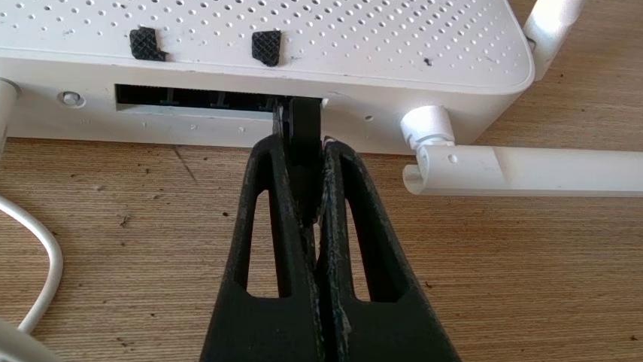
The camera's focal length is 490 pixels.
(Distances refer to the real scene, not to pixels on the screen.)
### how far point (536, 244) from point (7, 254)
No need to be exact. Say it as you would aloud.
Fifteen centimetres

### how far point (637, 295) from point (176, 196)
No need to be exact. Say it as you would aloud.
Fourteen centimetres

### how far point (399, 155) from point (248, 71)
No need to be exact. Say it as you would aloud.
Seven centimetres

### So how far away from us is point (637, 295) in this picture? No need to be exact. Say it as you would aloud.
Sixteen centimetres

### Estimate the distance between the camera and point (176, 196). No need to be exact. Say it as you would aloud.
Fourteen centimetres

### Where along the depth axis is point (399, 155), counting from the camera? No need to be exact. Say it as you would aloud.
Seventeen centimetres

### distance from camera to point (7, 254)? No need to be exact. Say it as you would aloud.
Eleven centimetres

